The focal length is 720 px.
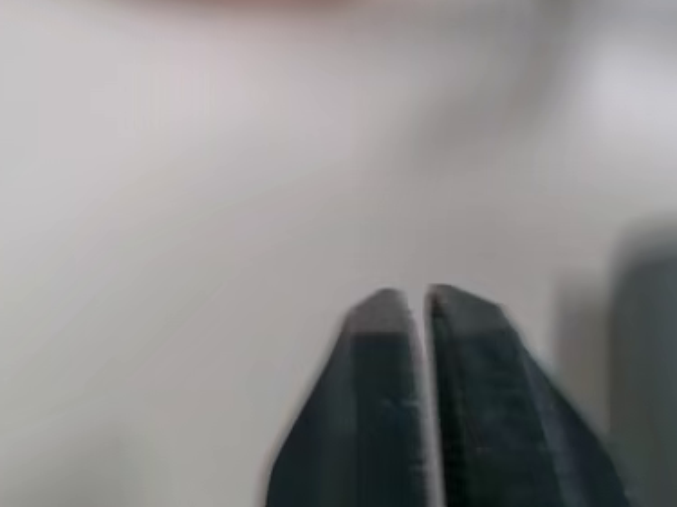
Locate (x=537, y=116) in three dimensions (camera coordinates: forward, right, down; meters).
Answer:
(0.267, 0.075, -0.052)

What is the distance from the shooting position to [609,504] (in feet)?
0.199

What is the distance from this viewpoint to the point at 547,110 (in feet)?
0.891

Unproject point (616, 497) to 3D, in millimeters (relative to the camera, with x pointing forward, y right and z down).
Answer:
(62, 24, 21)

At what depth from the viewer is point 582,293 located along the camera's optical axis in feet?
0.666

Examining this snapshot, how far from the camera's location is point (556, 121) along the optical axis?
26.6cm

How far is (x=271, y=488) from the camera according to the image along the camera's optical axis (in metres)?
0.065

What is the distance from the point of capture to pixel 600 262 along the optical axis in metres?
0.213

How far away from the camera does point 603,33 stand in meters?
0.323

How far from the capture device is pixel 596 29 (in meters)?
0.325

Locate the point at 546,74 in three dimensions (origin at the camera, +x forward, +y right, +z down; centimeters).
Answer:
(29.0, 8.5, -7.3)

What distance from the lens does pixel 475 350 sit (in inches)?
2.99
